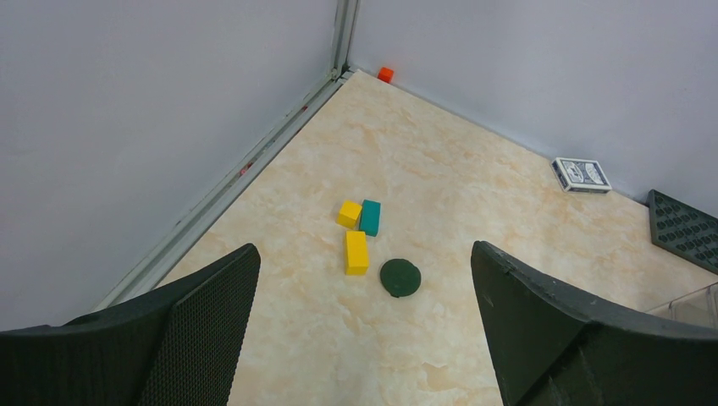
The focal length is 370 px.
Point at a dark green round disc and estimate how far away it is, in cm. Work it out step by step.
Pixel: (400, 275)
Opposite edges: (380, 278), (420, 278)
Size in pixels = 420 - 380 = 40 px
Actual size ≈ 5.2 cm
Depth = focal length * actual size / size in pixels = 370 * 5.2 / 40 = 48.1 cm
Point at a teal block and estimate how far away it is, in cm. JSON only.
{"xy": [370, 206], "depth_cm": 51.2}
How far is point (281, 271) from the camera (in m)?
0.444
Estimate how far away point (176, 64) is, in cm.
36.8
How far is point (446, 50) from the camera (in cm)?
65.6
